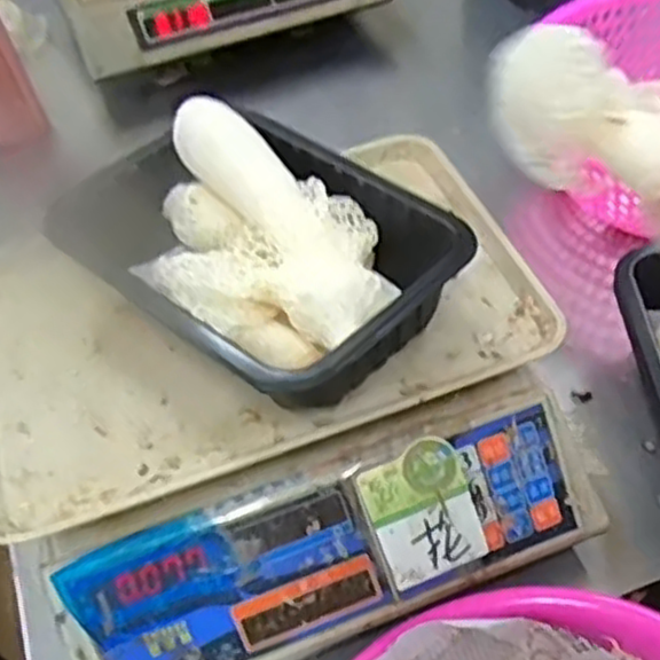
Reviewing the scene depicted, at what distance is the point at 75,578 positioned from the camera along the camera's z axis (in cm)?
42.9

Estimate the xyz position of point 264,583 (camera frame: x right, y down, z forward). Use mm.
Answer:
(-36, 144, 445)

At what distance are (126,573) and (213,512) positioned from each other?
0.06 meters

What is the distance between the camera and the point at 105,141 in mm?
870

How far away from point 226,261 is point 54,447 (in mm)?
139

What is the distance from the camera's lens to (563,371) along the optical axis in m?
0.61

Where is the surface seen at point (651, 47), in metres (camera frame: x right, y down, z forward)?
(0.312, -0.263, 0.803)

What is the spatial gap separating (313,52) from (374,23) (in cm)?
7.6

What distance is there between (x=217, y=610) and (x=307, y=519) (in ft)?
0.23

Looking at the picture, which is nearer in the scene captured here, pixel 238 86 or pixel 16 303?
pixel 16 303

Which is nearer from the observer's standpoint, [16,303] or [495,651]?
[495,651]

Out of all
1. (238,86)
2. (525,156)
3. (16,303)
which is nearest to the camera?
(525,156)

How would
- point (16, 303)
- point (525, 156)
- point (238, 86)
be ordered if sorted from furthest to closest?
point (238, 86)
point (16, 303)
point (525, 156)

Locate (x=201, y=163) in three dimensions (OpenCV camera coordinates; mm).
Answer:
(-70, -90, 520)

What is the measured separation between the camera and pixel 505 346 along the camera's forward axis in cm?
47.5

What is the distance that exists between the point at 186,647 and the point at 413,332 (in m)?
0.22

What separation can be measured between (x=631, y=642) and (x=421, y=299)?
9.16 inches

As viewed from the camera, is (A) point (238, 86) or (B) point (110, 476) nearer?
(B) point (110, 476)

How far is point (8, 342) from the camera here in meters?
0.52

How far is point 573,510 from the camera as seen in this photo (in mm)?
469

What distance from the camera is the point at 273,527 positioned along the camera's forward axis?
0.45 m

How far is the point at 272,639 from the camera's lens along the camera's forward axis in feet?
1.46

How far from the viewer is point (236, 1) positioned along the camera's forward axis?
35.20 inches
